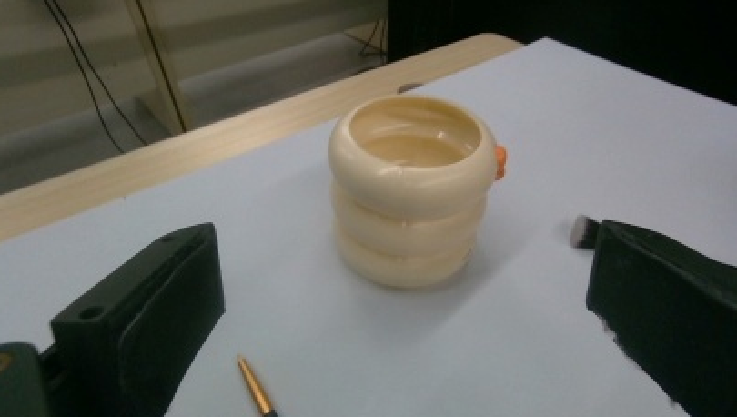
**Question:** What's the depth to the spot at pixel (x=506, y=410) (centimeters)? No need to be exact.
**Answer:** approximately 21 cm

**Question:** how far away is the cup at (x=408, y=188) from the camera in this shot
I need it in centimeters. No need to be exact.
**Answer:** approximately 21 cm

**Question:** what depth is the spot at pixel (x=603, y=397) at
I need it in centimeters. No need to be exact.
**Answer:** approximately 22 cm

